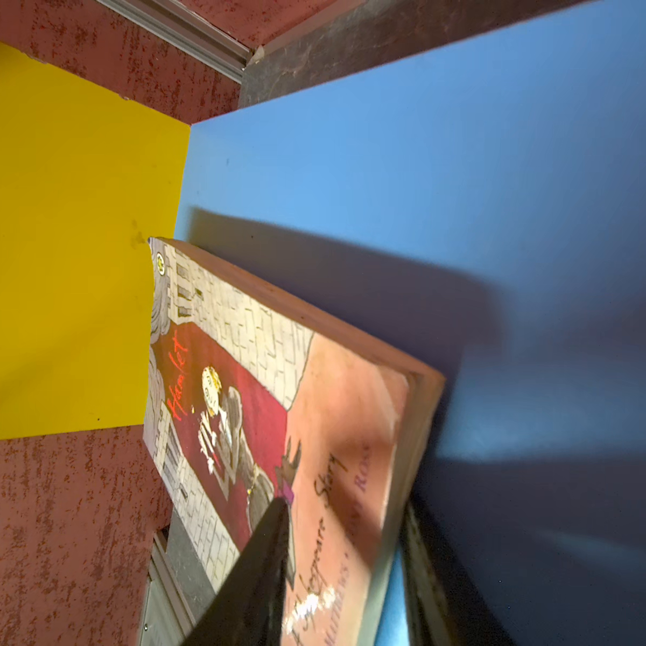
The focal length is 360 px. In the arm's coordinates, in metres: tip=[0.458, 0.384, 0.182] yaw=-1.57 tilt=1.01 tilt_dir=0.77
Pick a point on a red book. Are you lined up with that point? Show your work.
Red book: at (255, 402)
Going straight down, the gripper lands at: (339, 520)
Error right in the image: about -0.046 m
Error up in the image: about 0.026 m
Image right, in the arm's axes = (cos(yaw), sin(yaw)) = (cos(-1.57), sin(-1.57)) = (0.001, -1.000)
Image up, in the arm's axes = (-sin(yaw), cos(yaw)) = (1.000, 0.001)
Move = error right * image right + error up * image up = -0.046 * (0.001, -1.000) + 0.026 * (1.000, 0.001) = (0.026, 0.046) m
Target = tip + move = (0.458, 0.384) + (0.026, 0.046) = (0.484, 0.430) m
Distance to move = sqrt(0.026^2 + 0.046^2) = 0.053 m
Lined up (within 0.02 m)? 0.053 >= 0.02, so no
